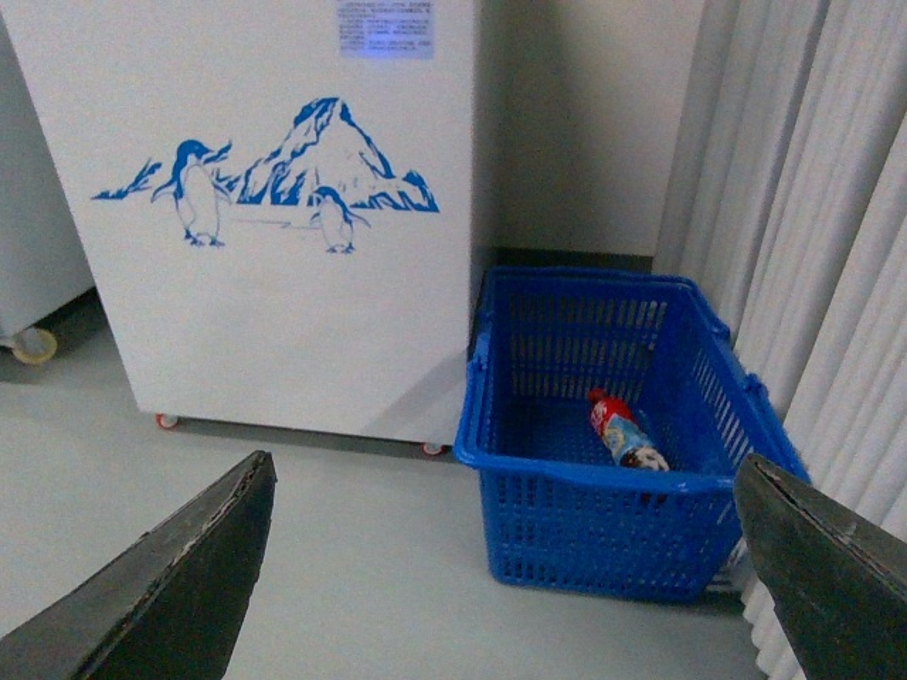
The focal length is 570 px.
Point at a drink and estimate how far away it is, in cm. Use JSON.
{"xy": [625, 434], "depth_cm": 81.9}
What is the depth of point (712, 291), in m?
0.798
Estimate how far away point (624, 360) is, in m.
0.929
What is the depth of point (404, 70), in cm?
58.1
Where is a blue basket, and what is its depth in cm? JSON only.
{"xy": [594, 533], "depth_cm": 62.0}
